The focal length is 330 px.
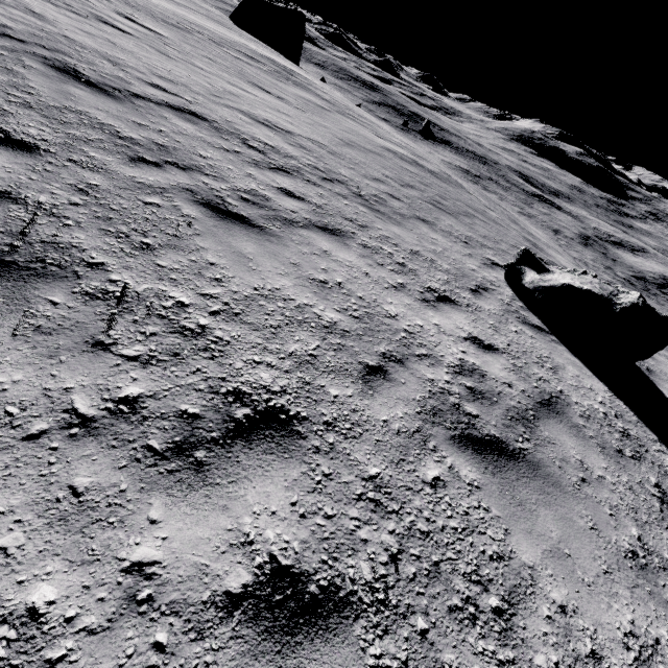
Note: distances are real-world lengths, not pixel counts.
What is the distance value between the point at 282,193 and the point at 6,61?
14.0ft

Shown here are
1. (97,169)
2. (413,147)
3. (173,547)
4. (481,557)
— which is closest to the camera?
(173,547)

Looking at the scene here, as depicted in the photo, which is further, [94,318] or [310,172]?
[310,172]

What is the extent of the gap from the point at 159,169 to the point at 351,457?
4.45m

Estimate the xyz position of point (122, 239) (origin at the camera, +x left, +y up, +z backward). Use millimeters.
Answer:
(2021, 903, -3193)

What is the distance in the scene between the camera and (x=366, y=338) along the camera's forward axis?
3.71 metres

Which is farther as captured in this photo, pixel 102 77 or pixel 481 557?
pixel 102 77

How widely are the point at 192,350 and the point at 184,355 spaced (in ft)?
0.28

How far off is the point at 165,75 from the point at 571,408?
1088 centimetres

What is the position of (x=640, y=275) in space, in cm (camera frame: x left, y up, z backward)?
(-6472, 1246, -7056)

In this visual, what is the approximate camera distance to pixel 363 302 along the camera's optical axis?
430cm

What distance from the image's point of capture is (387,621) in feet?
6.09

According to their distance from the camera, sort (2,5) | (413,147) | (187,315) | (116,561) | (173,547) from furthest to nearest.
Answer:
(413,147) → (2,5) → (187,315) → (173,547) → (116,561)

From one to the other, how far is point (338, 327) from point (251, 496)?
2.02 m

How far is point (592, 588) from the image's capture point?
8.61 ft

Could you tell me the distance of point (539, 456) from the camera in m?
3.52

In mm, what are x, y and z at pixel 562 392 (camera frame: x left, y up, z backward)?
(-3275, -847, -4797)

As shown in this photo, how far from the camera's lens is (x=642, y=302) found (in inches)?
246

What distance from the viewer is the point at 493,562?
7.90 ft

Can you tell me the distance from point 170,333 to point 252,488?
1364 millimetres

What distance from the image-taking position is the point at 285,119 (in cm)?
1027

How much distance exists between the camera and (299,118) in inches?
447

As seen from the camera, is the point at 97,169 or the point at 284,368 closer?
the point at 284,368
